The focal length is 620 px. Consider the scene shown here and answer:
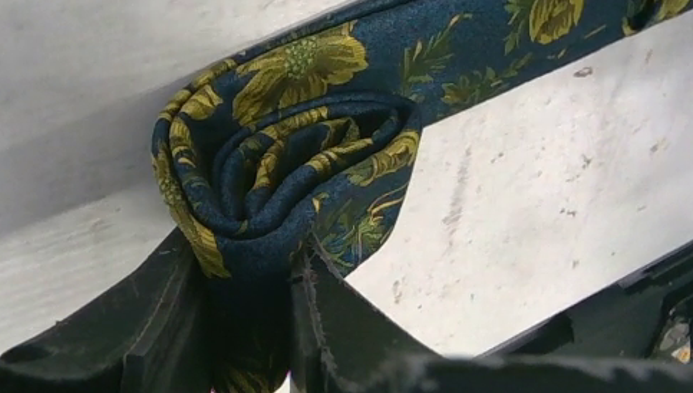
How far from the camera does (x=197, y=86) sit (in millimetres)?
151

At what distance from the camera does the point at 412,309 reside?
0.276 metres

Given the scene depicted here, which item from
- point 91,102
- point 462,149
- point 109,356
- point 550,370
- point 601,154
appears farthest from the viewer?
point 601,154

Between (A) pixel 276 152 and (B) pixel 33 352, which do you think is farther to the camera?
(A) pixel 276 152

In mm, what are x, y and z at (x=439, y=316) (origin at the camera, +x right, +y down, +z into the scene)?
(41, 54, 292)

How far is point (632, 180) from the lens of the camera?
1.084ft

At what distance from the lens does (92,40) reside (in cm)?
13.3

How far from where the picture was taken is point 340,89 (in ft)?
0.571

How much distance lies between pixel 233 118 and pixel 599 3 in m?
0.137

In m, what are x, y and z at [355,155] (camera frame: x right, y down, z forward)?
(0.002, -0.010, 0.157)

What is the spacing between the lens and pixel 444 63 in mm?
191

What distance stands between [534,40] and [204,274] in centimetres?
14.9

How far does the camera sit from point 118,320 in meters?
0.084

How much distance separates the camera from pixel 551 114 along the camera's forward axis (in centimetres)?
25.7

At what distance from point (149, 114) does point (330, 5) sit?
2.24 inches

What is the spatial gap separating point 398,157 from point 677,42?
0.188 metres

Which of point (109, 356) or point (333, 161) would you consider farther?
point (333, 161)

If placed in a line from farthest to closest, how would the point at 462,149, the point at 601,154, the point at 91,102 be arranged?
the point at 601,154 → the point at 462,149 → the point at 91,102

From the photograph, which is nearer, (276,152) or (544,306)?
(276,152)

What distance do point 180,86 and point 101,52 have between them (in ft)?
0.075

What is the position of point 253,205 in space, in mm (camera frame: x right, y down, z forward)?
(-21, 2, 137)

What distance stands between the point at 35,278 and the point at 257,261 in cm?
7.4

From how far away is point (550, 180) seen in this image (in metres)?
0.284
